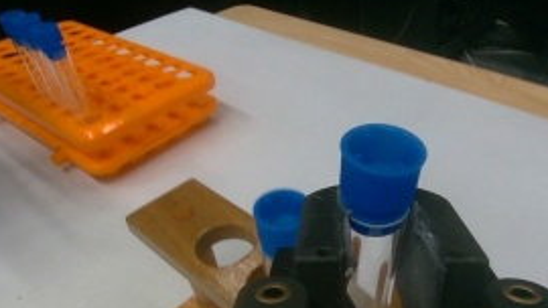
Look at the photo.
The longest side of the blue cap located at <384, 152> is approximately 2 cm.
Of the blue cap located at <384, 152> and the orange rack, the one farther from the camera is the orange rack.
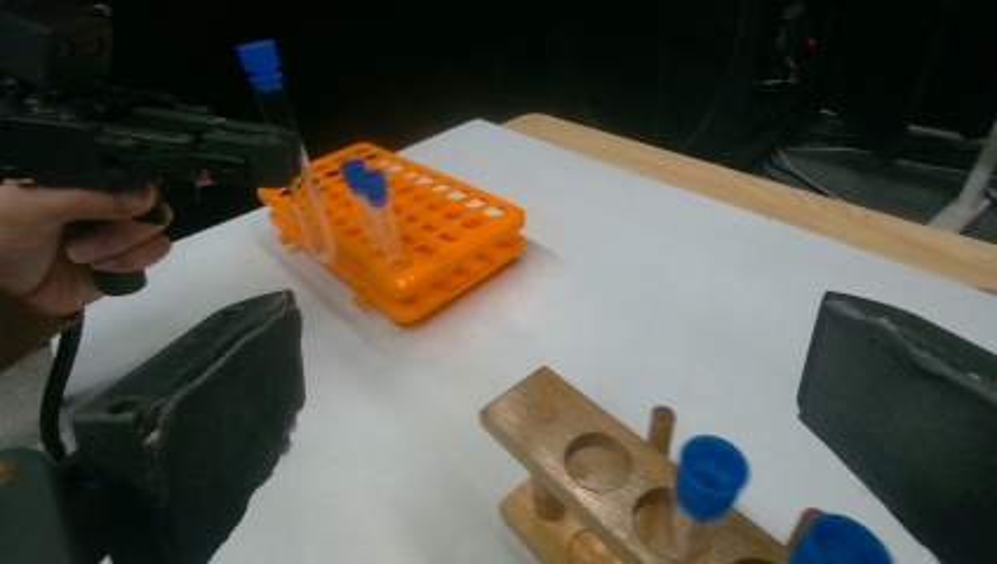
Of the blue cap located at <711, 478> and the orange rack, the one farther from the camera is the orange rack.
